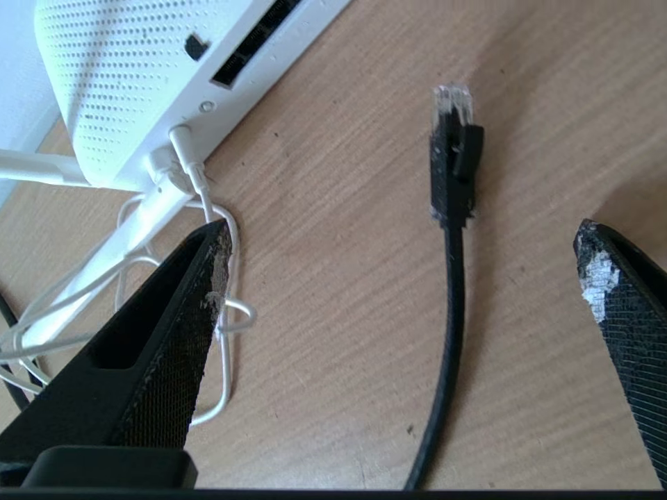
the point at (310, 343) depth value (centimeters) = 17.8
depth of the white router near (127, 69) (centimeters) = 19.0
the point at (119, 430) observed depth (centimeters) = 6.3
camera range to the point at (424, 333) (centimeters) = 15.0
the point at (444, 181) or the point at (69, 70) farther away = point at (69, 70)
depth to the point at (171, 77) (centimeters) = 17.5
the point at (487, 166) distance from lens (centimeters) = 14.0
